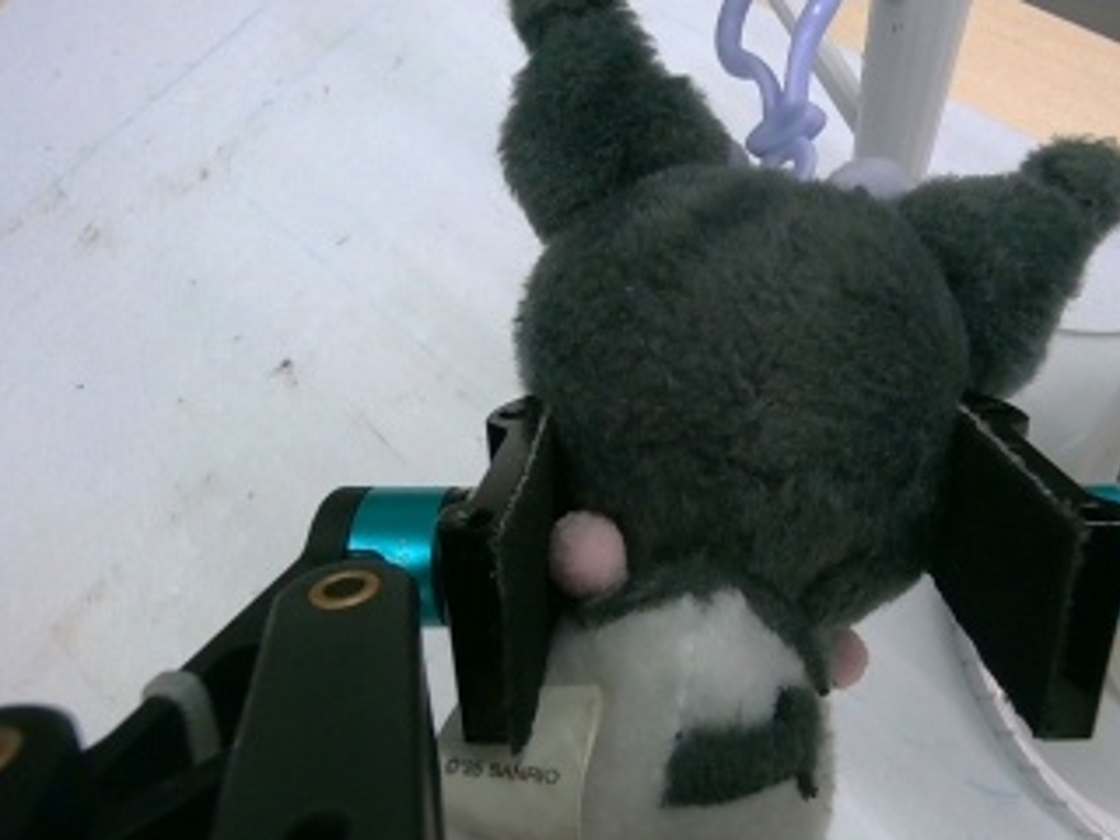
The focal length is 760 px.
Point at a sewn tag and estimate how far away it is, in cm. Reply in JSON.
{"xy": [512, 796], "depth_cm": 7.4}
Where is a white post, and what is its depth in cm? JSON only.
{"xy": [911, 40], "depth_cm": 14.8}
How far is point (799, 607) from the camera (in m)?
0.087
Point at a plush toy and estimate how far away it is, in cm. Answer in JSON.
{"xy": [768, 316], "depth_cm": 8.7}
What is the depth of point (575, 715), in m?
0.078
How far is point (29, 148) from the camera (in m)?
0.351
